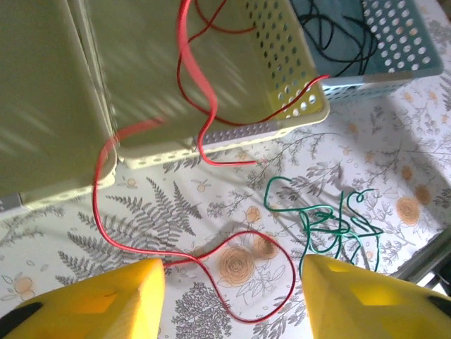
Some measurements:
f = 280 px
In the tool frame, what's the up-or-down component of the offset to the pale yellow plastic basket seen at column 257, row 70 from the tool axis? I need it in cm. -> 3.3 centimeters up
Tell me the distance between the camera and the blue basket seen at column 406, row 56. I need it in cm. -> About 38.8 centimeters
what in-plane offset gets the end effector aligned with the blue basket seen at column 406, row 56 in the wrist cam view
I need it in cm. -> 25.2 centimeters to the right; 4.8 centimeters up
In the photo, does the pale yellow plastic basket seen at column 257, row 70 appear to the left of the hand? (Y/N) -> N
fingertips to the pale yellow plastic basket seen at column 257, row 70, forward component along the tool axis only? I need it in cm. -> About 30.6 centimeters
